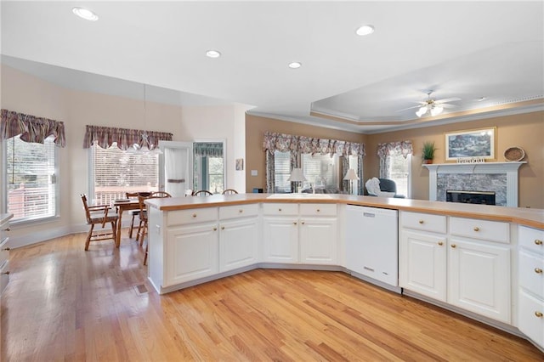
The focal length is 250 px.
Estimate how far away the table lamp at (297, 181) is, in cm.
380.7
